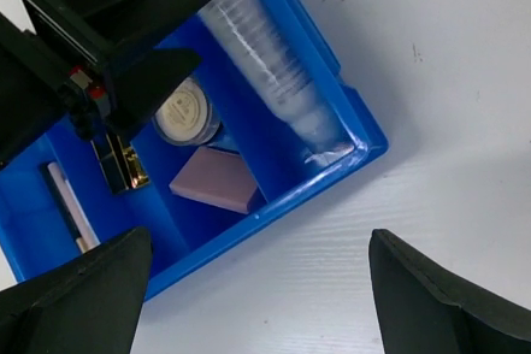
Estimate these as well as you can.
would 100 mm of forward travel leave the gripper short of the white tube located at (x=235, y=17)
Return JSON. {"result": true}
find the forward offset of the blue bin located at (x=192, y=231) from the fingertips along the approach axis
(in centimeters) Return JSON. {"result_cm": 13.3}
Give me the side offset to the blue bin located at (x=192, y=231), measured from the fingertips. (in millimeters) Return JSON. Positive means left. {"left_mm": 64}
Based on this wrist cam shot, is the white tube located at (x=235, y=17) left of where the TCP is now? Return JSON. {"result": true}
